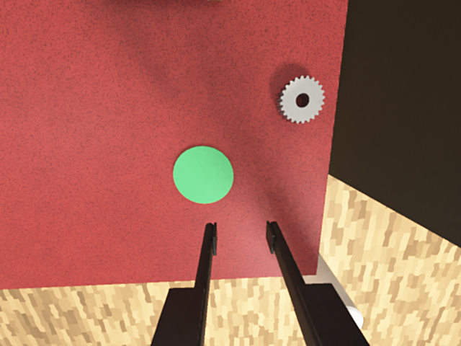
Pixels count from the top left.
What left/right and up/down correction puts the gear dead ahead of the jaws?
Right: 0.084 metres / up: 0.108 metres.
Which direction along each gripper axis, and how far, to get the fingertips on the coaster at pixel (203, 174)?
Left: 0.045 metres / up: 0.006 metres / forward: 0.120 metres.
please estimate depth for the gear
0.213 metres.
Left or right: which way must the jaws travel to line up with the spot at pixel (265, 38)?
Right.
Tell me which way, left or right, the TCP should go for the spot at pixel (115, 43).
Left.
